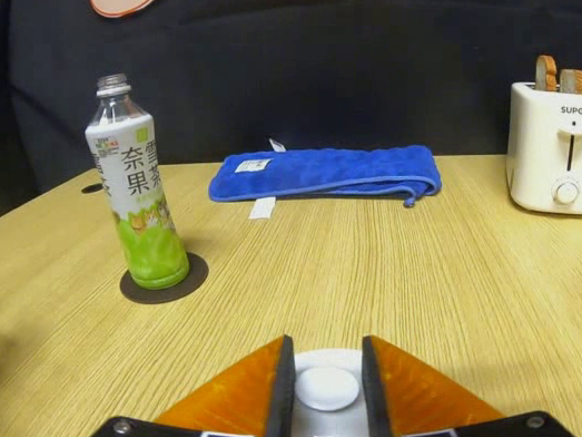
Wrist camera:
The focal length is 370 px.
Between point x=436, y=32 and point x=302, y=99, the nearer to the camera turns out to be point x=436, y=32.
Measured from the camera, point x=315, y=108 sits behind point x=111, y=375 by 0.444 m.
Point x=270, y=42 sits 0.609 m from the camera.
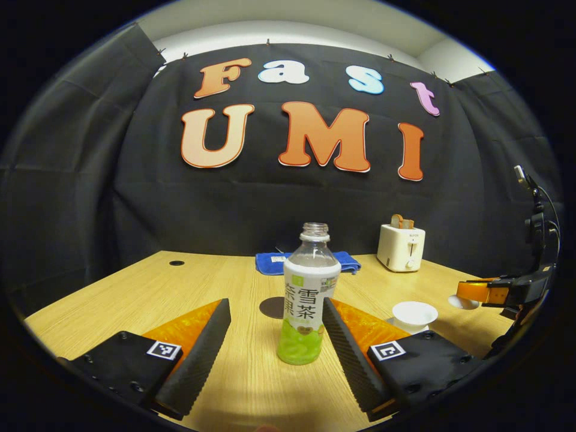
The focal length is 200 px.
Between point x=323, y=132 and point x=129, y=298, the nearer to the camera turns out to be point x=129, y=298.
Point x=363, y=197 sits 0.708 m from the camera.
